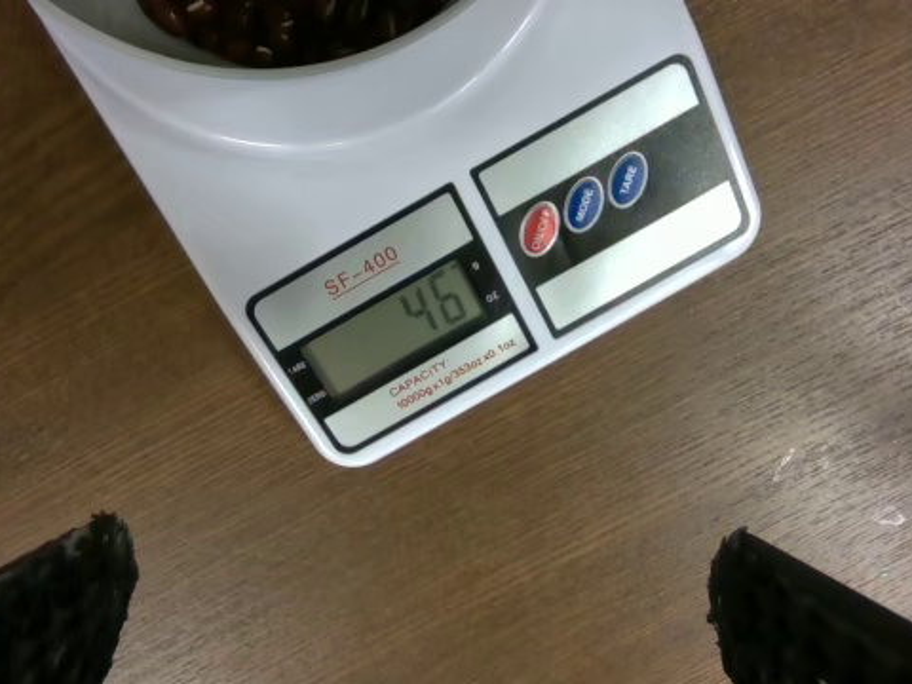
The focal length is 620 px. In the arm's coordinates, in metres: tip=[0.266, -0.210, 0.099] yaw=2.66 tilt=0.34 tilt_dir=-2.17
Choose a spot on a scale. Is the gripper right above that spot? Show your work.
Scale: pixel (396, 268)
Spot straight below the gripper: (419, 418)
Gap right in the picture ≈ -0.008 m
Gap up in the picture ≈ 0.045 m
Picture right, in the arm's axes = (cos(yaw), sin(yaw)) = (cos(2.66), sin(2.66)) = (-0.886, 0.463)
Picture up, in the arm's axes = (-sin(yaw), cos(yaw)) = (-0.463, -0.886)
Move = gap right · picture right + gap up · picture up = -0.008 · (-0.886, 0.463) + 0.045 · (-0.463, -0.886) = (-0.014, -0.044) m
New position = tip + move = (0.266, -0.210) + (-0.014, -0.044) = (0.252, -0.254) m
Distance to move = √((-0.014)² + (-0.044)²) = 0.046 m
Lined up (within 0.02 m)? 0.046 ≥ 0.02, so no
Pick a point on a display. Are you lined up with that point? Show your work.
Display: pixel (417, 323)
Spot straight below the gripper: (419, 418)
Gap right in the picture ≈ -0.001 m
Gap up in the picture ≈ 0.029 m
Picture right, in the arm's axes = (cos(yaw), sin(yaw)) = (cos(2.66), sin(2.66)) = (-0.886, 0.463)
Picture up, in the arm's axes = (-sin(yaw), cos(yaw)) = (-0.463, -0.886)
Move = gap right · picture right + gap up · picture up = -0.001 · (-0.886, 0.463) + 0.029 · (-0.463, -0.886) = (-0.013, -0.026) m
New position = tip + move = (0.266, -0.210) + (-0.013, -0.026) = (0.253, -0.236) m
Distance to move = √((-0.013)² + (-0.026)²) = 0.029 m
Lined up (within 0.02 m)? 0.029 ≥ 0.02, so no
